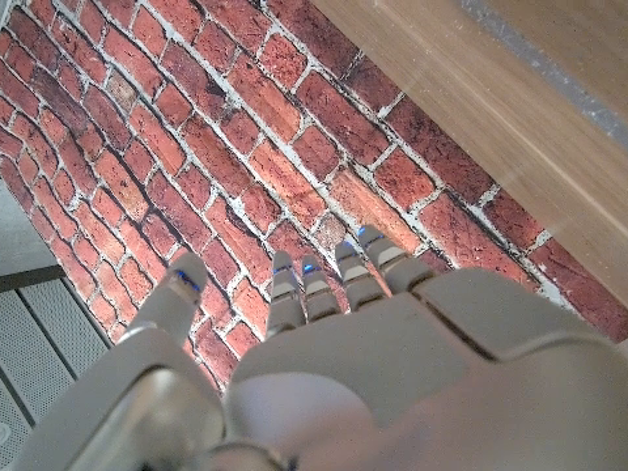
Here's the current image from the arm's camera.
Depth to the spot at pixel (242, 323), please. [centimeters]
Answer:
58.4 centimeters.
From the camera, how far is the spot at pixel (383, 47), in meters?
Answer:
0.402 meters.
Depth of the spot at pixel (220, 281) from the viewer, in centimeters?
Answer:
59.3 centimeters.
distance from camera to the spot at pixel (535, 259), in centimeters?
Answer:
46.6 centimeters.
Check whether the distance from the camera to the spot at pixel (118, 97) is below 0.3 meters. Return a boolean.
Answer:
False
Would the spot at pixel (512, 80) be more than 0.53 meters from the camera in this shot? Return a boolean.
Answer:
False
